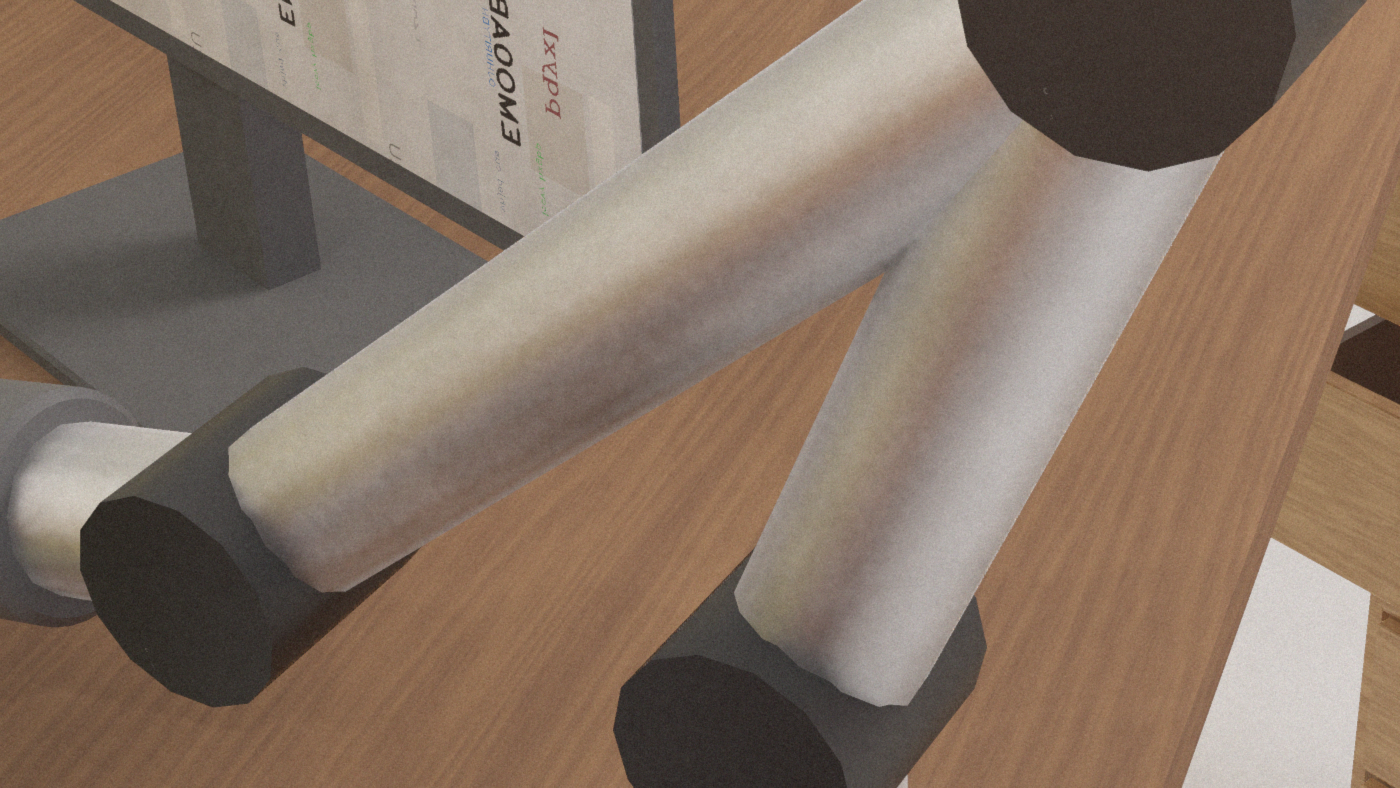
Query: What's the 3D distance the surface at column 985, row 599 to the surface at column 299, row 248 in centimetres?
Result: 34.1 cm
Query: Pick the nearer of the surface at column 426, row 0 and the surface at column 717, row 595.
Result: The surface at column 717, row 595
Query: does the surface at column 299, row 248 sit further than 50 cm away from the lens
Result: Yes
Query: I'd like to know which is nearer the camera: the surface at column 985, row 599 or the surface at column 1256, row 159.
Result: The surface at column 985, row 599
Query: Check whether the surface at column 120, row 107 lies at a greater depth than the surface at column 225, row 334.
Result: Yes
